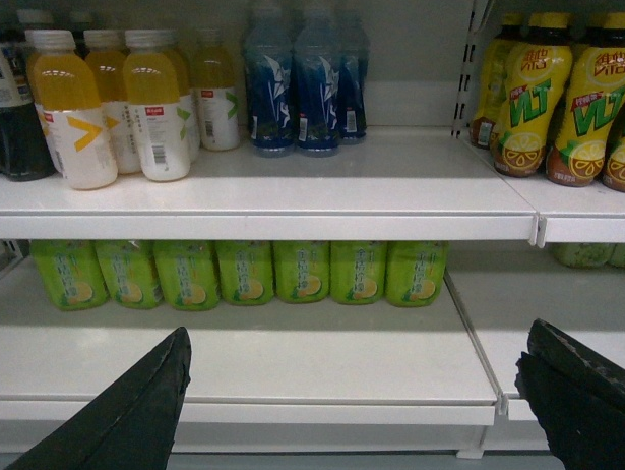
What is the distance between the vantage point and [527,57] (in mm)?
520

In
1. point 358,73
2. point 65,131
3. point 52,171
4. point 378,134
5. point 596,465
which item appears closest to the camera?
point 596,465

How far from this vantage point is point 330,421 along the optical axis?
567 millimetres

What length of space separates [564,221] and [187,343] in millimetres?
508

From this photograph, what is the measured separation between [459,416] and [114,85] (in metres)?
0.661

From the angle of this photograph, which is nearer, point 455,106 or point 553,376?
point 553,376

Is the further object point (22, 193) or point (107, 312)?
point (107, 312)

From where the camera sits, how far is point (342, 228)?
48.6cm

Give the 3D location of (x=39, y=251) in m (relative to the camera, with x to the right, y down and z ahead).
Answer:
(-0.449, 0.028, 0.661)

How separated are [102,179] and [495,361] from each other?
0.627m

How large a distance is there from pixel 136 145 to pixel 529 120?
1.747ft

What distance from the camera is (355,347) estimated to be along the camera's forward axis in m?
0.650

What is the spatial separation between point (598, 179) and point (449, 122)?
289 millimetres

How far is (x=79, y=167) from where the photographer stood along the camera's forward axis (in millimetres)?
518

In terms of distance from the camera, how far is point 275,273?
72.5 cm

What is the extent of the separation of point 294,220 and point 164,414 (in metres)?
0.403

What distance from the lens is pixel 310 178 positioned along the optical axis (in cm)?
58.1

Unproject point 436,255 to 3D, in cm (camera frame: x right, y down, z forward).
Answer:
(21.2, 3.6, 68.8)

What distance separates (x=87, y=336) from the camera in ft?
2.205

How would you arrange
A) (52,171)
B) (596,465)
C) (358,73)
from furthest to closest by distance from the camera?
(358,73), (52,171), (596,465)

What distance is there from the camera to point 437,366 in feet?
2.015

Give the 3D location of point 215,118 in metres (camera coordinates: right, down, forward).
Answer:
(-0.157, -0.189, 0.662)
